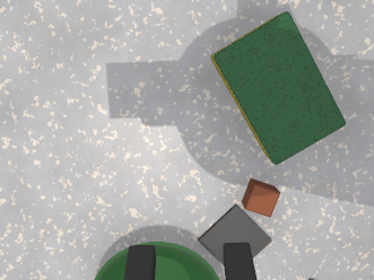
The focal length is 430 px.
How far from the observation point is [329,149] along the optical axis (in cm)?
37.1

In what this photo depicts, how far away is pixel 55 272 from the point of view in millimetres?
381

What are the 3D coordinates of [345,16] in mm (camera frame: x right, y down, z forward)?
(129, -100, 352)

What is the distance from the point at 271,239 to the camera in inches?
15.11

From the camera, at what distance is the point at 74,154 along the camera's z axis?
1.191ft

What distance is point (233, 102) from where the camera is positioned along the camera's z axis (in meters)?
0.36

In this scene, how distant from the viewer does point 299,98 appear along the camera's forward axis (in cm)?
33.2

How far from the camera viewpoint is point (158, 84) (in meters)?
0.36

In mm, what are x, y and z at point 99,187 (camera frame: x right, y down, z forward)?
(-76, 42, 369)

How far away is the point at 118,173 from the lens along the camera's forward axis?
36.7 cm

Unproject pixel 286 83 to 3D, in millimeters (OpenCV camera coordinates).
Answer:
(76, -43, 329)

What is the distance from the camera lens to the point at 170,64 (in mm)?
353
